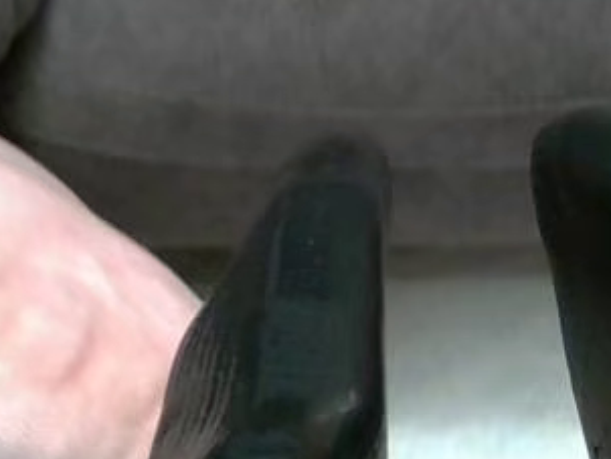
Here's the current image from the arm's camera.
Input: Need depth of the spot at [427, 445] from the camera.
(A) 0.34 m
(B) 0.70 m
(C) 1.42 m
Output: (B)
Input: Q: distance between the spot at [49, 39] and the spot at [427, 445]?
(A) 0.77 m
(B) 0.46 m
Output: (B)
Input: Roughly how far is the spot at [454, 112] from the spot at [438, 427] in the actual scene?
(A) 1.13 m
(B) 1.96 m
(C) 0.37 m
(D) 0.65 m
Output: (C)
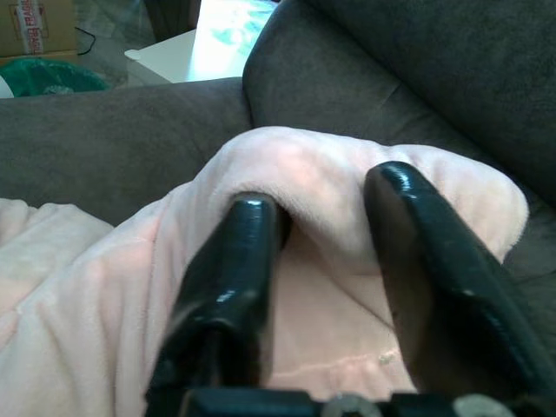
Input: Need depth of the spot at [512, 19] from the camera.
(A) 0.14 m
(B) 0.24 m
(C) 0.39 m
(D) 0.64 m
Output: (C)
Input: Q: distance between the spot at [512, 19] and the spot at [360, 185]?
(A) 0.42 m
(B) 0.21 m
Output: (A)
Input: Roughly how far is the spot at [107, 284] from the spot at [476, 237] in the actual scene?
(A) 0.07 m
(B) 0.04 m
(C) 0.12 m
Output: (C)
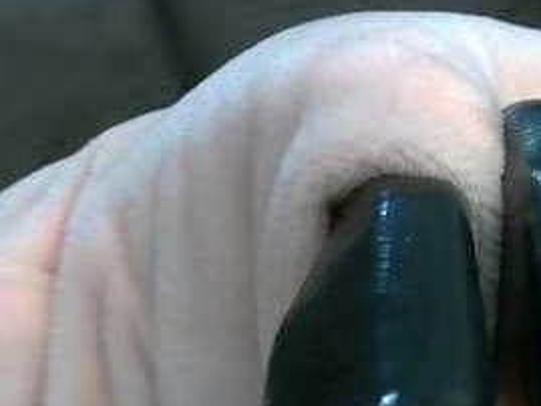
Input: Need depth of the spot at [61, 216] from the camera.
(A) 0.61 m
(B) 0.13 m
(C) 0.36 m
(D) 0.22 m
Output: (B)
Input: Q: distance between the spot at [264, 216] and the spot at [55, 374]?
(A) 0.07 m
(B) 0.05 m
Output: (B)
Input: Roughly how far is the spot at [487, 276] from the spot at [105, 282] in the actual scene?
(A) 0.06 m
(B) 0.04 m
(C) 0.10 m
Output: (A)
